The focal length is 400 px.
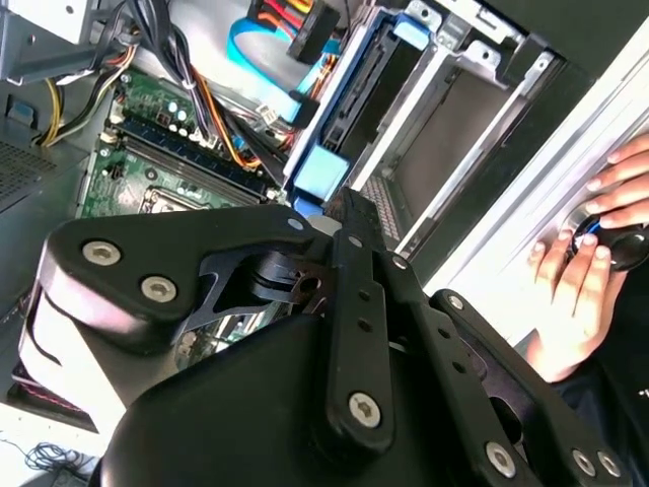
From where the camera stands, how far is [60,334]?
0.070 metres

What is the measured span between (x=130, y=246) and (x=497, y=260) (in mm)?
432

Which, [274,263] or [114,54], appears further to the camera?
[114,54]

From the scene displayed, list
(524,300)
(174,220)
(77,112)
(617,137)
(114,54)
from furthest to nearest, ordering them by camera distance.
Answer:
(524,300)
(617,137)
(77,112)
(114,54)
(174,220)

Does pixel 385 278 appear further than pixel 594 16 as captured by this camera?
No

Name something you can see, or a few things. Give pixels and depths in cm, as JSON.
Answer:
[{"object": "disk", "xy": [355, 85], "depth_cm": 20.5}]

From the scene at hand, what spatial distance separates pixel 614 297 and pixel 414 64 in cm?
34.2

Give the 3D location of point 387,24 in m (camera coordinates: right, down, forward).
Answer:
(0.031, -0.103, 0.190)

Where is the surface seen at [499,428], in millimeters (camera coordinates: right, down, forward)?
(32, 34, 73)

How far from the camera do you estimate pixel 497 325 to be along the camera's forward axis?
491 millimetres

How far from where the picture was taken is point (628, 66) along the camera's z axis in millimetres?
343

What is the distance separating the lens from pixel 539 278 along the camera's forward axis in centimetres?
42.1

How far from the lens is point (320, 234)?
122 mm

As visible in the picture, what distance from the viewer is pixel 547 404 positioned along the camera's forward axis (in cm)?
9.2

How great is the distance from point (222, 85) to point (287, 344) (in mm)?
316

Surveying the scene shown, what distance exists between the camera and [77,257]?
0.224ft

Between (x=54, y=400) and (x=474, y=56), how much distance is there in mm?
376

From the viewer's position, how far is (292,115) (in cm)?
15.9
